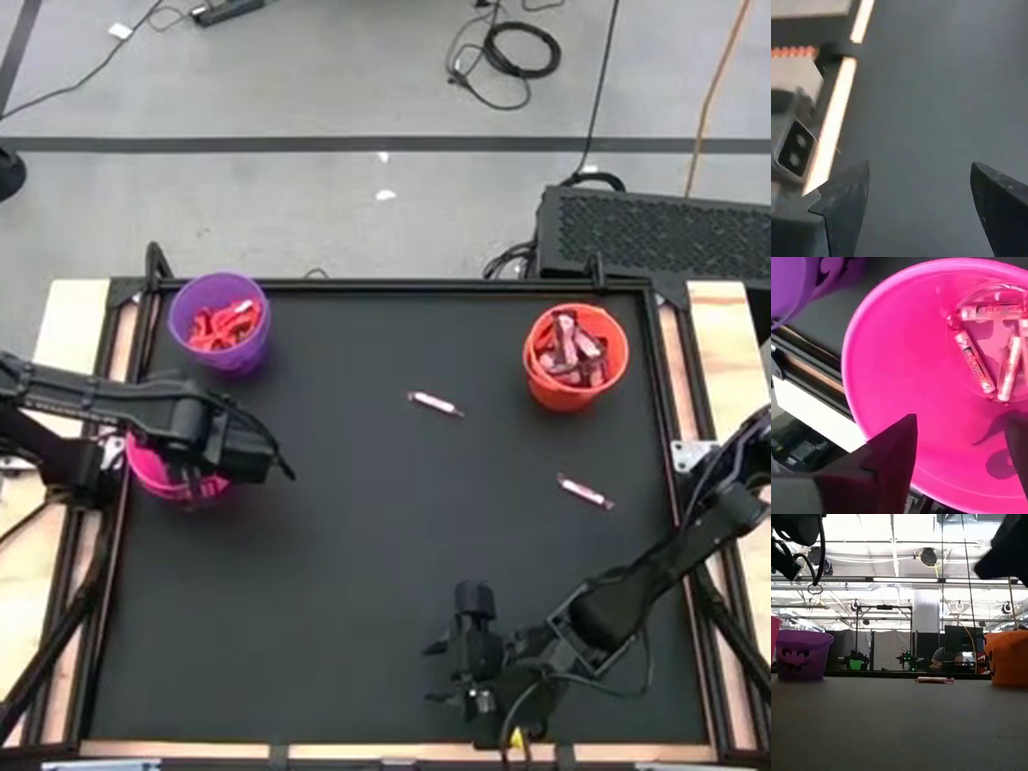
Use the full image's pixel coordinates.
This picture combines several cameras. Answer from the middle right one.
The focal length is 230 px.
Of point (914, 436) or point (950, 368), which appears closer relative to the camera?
point (914, 436)

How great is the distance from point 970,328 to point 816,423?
0.337 meters

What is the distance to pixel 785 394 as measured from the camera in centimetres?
43.8

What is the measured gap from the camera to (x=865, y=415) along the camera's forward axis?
0.531 feet

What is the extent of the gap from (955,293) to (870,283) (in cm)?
10.9

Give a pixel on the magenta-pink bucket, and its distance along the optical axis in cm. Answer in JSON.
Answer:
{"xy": [894, 364], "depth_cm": 16.8}

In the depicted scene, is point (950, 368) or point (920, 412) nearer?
point (920, 412)

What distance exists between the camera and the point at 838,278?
8.87 inches

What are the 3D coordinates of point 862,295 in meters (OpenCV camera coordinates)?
(-0.038, -0.097, 0.258)

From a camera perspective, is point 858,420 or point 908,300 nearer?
point 908,300

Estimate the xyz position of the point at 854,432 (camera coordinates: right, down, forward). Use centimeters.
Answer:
(-6.9, 7.4, 38.2)

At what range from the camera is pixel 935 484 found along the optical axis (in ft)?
0.519

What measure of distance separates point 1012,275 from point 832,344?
0.904 feet

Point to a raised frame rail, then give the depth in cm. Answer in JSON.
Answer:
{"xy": [803, 370], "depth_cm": 36.8}

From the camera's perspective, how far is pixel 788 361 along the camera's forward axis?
0.374 meters

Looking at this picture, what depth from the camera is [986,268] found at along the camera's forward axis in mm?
77

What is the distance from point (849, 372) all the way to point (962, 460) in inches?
4.08

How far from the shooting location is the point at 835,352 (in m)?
0.322

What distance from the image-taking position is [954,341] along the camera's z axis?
0.668 ft
